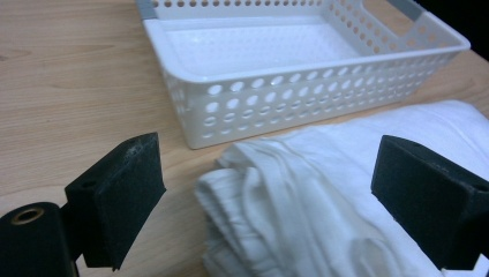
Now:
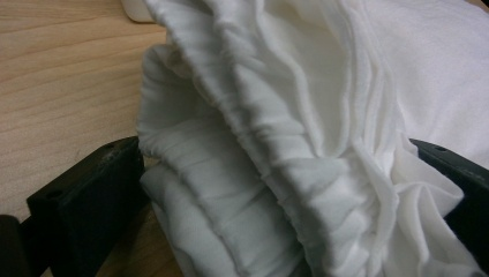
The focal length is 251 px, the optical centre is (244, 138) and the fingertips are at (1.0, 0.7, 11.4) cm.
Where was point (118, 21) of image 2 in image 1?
[183, 150]
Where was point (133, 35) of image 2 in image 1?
[192, 159]
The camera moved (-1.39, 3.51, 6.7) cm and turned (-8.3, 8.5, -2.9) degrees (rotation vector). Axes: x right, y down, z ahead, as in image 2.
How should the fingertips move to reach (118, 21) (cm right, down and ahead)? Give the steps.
Match in image 1: (183, 150)
Lens distortion: small
Without the rotation = (183, 150) rotated by (8.3, -8.5, 2.9) degrees = (142, 109)
Shift in y = 109 − 21 = 88 px
Pixels from centre = 109 − 138 = -29 px
Depth = (focal length × move down − pixels from centre × move ahead) ÷ shift = (251 × 3.51 − (-29) × 6.7) ÷ 88 = (881.01 − (-194.3)) ÷ 88 = 1075.31 ÷ 88 = 12.2 cm
Right of the camera = (x − centre x) × depth ÷ focal length = (118 − 244) × 12.2 ÷ 251 = -6.1 cm
Down from the camera = (y − centre y) × depth ÷ focal length = (21 − 138) × 12.2 ÷ 251 = -5.7 cm
Offset = (right, down, depth) − fingertips = (-6.1, -5.7, 12.2) − (1.0, 0.7, 11.4) = (-7.1, -6.4, 0.8) cm
Between the fingers? no
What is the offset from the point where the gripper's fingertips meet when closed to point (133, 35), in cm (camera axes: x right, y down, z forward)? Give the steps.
Match in image 1: (192, 159)
Lens distortion: small
Without the rotation = (192, 159) rotated by (8.3, -8.5, 2.9) degrees = (152, 119)
Shift in y = 119 − 35 = 84 px
Pixels from centre = 119 − 138 = -19 px
Depth = (focal length × move down − pixels from centre × move ahead) ÷ shift = (251 × 3.51 − (-19) × 6.7) ÷ 84 = (881.01 − (-127.3)) ÷ 84 = 1008.31 ÷ 84 = 12.0 cm
Right of the camera = (x − centre x) × depth ÷ focal length = (133 − 244) × 12.0 ÷ 251 = -5.3 cm
Down from the camera = (y − centre y) × depth ÷ focal length = (35 − 138) × 12.0 ÷ 251 = -4.9 cm
Offset = (right, down, depth) − fingertips = (-5.3, -4.9, 12.0) − (1.0, 0.7, 11.4) = (-6.3, -5.6, 0.6) cm
Between the fingers? no
